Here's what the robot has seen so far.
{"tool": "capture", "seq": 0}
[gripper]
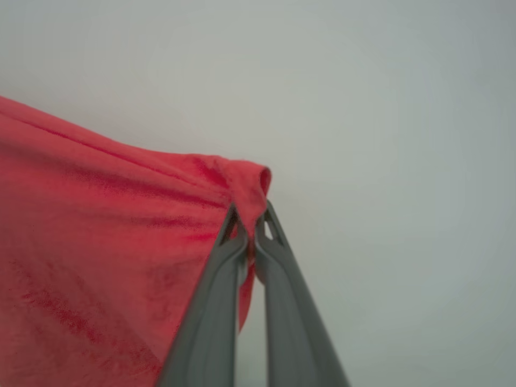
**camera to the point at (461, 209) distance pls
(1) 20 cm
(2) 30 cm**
(2)

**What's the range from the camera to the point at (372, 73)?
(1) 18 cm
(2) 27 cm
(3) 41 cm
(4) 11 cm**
(2)

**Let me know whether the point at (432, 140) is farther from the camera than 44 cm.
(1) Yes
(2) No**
(2)

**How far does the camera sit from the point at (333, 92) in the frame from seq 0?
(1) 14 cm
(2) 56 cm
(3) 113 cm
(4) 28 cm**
(4)

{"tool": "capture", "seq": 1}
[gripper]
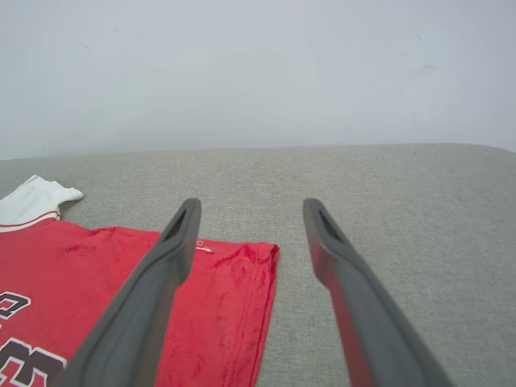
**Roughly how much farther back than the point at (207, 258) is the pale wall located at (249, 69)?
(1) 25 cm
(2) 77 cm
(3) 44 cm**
(1)

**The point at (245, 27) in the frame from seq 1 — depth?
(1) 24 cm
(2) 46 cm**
(2)

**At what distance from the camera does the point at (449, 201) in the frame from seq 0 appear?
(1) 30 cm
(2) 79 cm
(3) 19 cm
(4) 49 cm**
(1)

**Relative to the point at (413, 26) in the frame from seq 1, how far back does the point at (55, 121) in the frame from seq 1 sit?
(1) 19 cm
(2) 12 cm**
(1)

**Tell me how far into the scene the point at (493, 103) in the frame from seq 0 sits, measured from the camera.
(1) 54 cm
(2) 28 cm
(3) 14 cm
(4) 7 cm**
(2)

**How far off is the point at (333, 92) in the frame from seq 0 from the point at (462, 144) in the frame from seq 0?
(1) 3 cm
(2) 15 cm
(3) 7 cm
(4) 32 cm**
(2)

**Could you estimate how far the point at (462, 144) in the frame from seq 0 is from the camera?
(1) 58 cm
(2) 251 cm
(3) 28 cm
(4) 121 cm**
(3)

